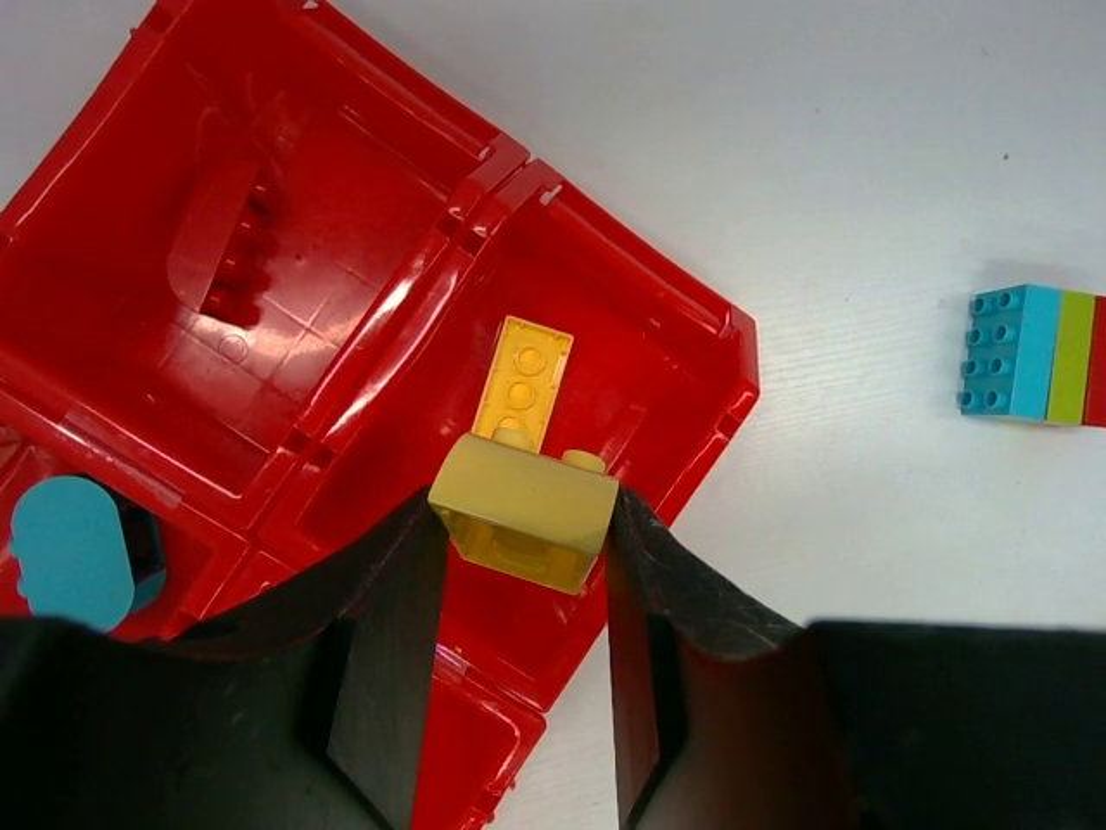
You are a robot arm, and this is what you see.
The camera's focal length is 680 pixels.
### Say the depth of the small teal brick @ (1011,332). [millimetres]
317 mm

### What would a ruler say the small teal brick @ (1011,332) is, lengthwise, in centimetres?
6.1 cm

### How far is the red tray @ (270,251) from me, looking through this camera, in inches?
11.5 in

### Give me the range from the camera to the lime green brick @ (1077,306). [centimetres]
31.9 cm

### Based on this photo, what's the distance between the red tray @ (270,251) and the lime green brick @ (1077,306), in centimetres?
37.5 cm

